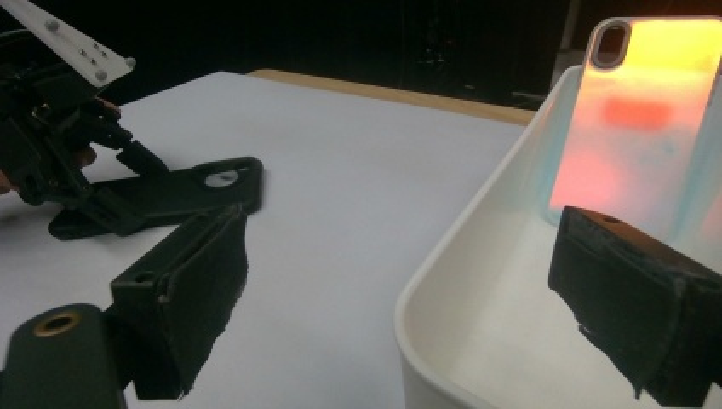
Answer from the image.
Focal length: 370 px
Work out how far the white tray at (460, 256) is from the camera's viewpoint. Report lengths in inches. 5.4 in
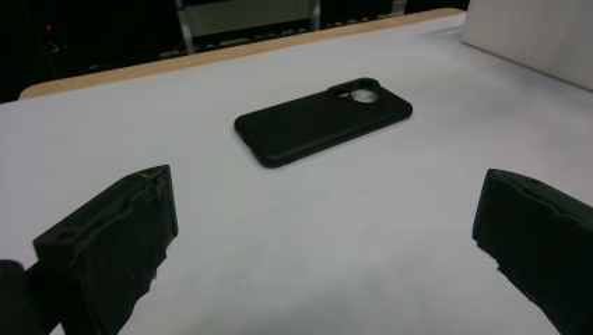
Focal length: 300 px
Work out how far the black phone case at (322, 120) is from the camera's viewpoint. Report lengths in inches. 10.9 in
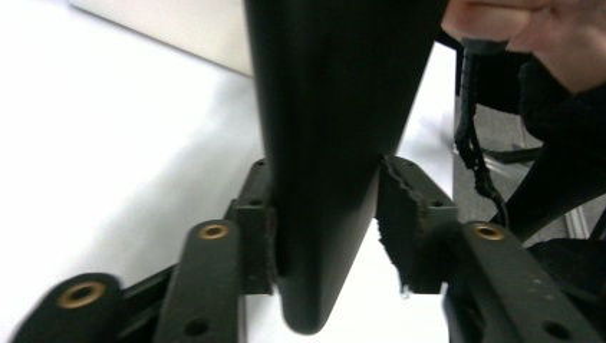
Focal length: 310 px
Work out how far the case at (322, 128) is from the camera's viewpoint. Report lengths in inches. 2.6 in
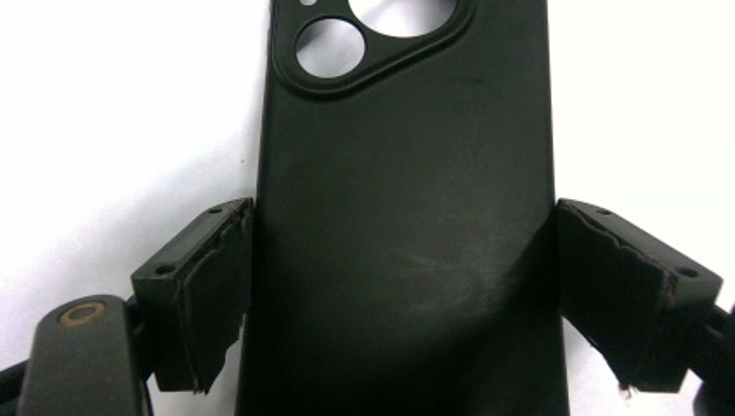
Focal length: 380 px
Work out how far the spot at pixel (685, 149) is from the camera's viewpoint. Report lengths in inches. 4.2 in
